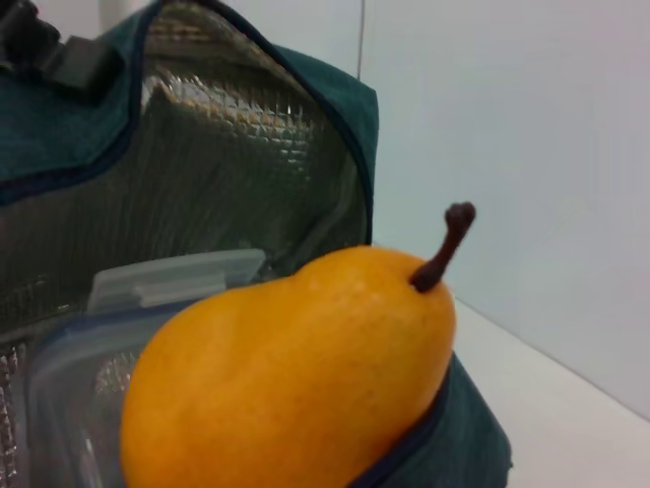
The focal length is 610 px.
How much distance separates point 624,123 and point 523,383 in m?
0.188

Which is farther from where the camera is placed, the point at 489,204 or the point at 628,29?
the point at 489,204

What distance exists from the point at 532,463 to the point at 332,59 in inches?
14.80

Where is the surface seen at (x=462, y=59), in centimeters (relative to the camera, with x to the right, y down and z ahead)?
(9.2, -13.2, 43.6)

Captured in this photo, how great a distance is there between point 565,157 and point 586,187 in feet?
0.077

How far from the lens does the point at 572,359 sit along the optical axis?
0.438m

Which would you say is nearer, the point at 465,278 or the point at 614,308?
the point at 614,308

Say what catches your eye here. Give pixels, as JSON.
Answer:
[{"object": "pear", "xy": [274, 376]}]

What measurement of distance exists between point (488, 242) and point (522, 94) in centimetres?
11.4

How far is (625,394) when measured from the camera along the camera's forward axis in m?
0.410

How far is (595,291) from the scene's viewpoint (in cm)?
40.0

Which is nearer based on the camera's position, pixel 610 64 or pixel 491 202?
pixel 610 64

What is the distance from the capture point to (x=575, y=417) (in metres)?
0.409

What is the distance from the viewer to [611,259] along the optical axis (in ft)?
1.259

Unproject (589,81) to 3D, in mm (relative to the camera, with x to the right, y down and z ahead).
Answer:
(151, -96, 363)

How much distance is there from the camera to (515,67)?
402mm

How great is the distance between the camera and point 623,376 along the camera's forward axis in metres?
0.406

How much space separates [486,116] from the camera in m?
0.432
